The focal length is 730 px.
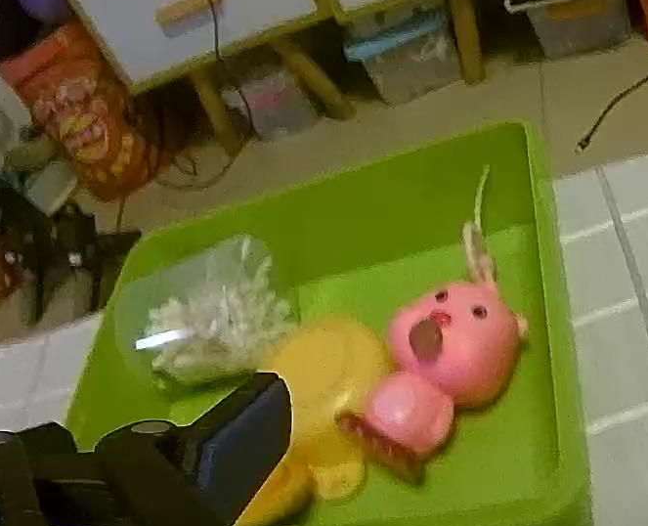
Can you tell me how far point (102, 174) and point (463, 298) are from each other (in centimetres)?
115.4

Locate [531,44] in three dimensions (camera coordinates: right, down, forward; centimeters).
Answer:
(31.4, -34.0, 106.4)

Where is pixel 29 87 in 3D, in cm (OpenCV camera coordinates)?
(-55.4, -30.7, 124.4)

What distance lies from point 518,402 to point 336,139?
888 mm

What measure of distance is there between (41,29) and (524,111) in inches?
33.70

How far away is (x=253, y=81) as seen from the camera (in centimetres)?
116.1

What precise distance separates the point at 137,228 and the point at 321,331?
0.970 meters

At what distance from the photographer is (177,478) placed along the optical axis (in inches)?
3.42

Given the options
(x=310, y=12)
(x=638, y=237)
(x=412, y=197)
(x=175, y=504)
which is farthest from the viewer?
(x=310, y=12)

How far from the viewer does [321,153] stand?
1.144 metres

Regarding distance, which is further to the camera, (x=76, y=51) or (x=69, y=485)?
(x=76, y=51)

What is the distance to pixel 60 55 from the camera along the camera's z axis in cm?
118.8

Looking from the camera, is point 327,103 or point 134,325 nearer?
point 134,325

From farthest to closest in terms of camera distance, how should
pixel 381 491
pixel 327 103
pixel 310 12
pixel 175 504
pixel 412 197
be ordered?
pixel 327 103 → pixel 310 12 → pixel 412 197 → pixel 381 491 → pixel 175 504

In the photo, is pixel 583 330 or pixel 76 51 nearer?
pixel 583 330

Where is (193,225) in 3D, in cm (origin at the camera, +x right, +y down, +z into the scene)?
(-7.6, -2.1, 41.9)

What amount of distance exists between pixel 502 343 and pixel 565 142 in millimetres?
676

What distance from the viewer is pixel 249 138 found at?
1.272 metres

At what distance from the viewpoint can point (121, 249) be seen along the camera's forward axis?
45.14 inches

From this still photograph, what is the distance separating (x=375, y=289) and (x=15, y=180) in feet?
4.524

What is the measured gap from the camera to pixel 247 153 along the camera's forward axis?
1.252 meters

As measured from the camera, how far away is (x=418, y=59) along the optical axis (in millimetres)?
1079

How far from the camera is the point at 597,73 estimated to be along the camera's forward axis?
953mm
